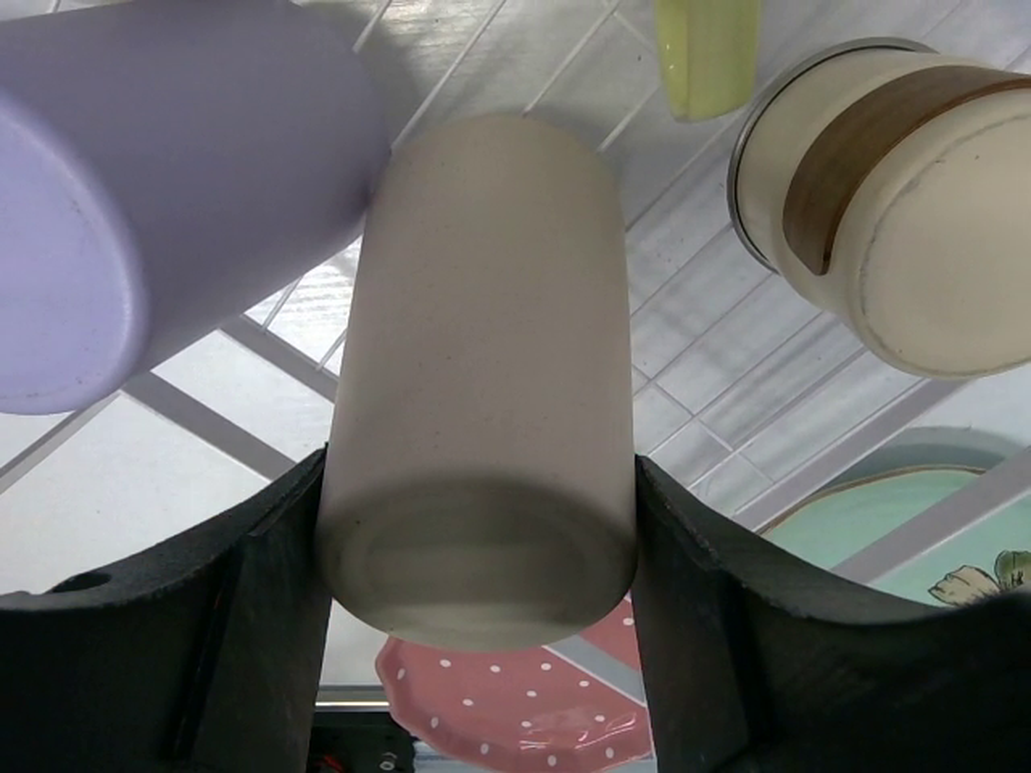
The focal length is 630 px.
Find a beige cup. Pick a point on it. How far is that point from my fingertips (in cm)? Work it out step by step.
Where the fingertips would meet: at (488, 465), depth ~ 14.9 cm
Beige cup: at (477, 511), depth ~ 10.6 cm
Forward = object depth - fingertip depth = 10.6 - 14.9 = -4.3 cm
Right of the fingertips ~ 0.0 cm
Down from the fingertips ~ 0.3 cm
Distance = sqrt(forward**2 + right**2 + down**2) = sqrt((-4.3)**2 + 0.0**2 + 0.3**2) = 4.3 cm
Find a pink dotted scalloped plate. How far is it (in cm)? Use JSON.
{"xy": [509, 712], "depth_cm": 42.3}
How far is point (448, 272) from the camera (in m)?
0.128
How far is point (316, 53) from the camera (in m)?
0.169
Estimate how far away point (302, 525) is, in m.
0.110
